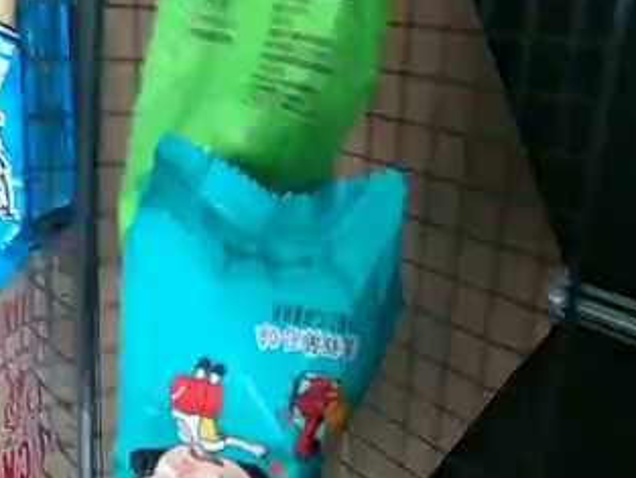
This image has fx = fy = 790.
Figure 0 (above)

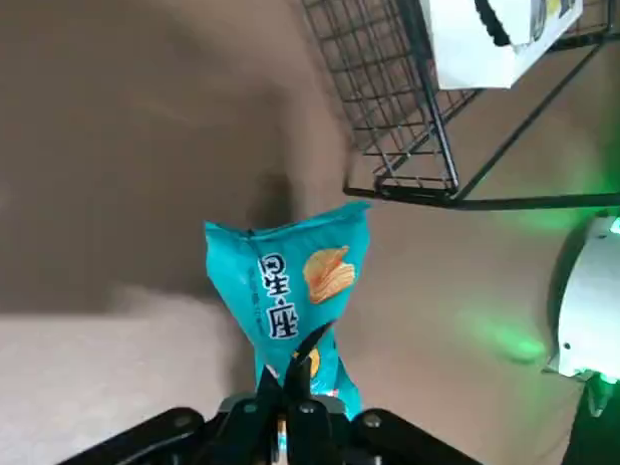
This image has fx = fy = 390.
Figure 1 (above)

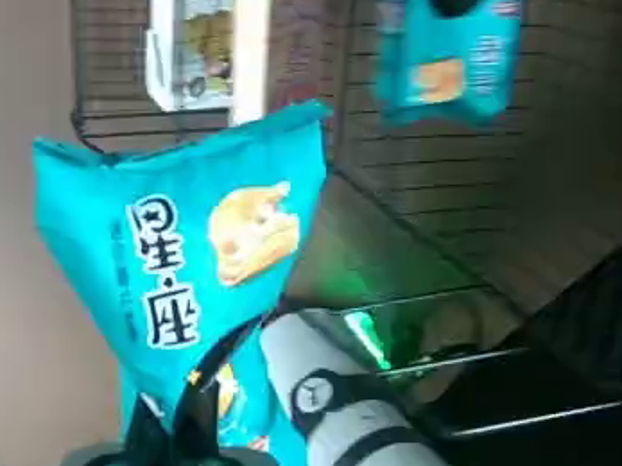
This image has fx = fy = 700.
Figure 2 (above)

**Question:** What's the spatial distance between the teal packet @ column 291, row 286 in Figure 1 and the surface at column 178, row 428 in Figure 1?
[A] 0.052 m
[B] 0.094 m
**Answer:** A

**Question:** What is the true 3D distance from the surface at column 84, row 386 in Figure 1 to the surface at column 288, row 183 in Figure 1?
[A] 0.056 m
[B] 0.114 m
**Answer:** B

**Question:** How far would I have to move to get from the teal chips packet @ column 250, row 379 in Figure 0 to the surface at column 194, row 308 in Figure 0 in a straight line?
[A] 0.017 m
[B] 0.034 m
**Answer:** A

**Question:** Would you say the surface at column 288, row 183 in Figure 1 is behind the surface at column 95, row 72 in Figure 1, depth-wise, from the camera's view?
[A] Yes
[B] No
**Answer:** A

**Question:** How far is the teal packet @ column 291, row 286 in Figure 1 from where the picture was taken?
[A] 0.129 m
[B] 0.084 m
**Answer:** A

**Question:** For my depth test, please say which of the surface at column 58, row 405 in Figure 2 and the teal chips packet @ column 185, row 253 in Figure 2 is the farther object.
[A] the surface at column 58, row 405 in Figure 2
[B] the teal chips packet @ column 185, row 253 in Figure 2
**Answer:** A

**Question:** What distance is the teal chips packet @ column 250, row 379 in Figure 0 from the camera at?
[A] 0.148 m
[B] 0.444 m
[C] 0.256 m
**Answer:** A

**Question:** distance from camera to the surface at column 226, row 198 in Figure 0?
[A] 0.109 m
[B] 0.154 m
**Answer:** B

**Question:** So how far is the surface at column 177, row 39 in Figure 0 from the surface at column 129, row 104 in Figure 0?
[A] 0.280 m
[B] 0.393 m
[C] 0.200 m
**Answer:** B

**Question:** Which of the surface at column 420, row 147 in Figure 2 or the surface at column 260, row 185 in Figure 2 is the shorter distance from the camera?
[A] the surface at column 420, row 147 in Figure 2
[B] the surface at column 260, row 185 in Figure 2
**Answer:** B

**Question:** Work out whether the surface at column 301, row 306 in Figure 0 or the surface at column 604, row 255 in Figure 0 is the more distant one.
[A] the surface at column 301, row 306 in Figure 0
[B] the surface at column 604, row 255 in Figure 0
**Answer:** B

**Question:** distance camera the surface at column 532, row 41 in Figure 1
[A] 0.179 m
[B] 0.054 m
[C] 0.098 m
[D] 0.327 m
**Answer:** A

